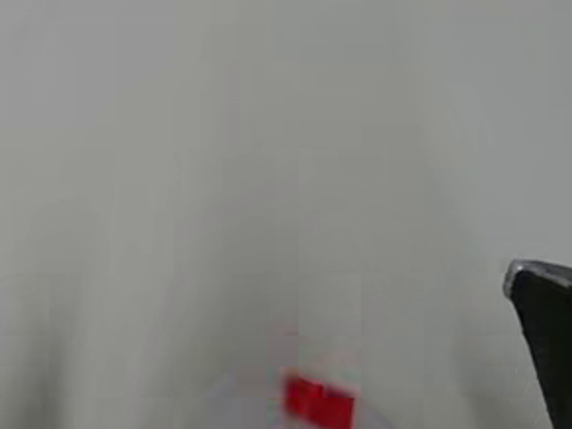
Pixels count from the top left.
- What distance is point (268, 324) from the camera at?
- 0.140 metres.
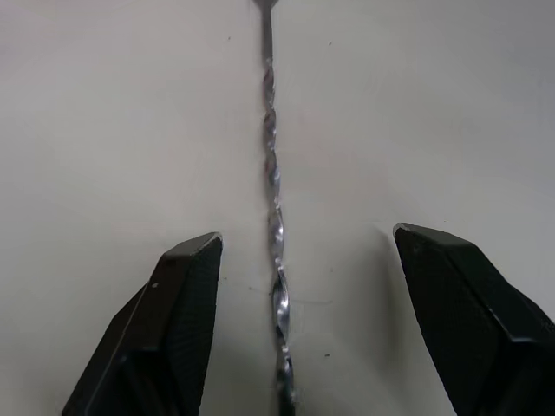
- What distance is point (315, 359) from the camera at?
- 0.095 metres.
